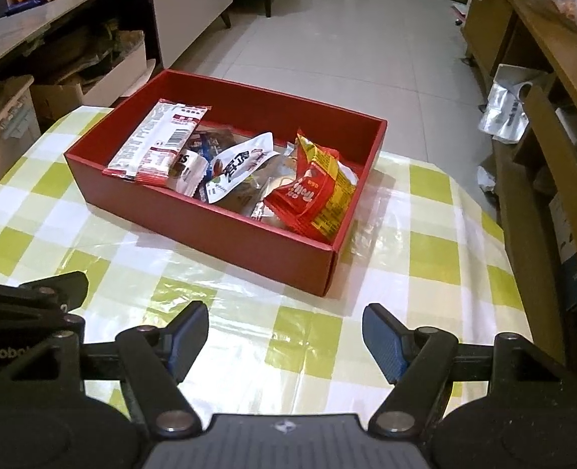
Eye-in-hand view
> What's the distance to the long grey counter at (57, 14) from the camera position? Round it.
about 44 centimeters
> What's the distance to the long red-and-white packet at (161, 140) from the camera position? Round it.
about 32 centimeters
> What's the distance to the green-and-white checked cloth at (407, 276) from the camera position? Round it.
about 33 centimeters
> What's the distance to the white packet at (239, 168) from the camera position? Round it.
about 33 centimeters
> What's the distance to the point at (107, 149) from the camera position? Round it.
about 37 centimeters
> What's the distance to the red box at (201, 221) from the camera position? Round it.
about 30 centimeters
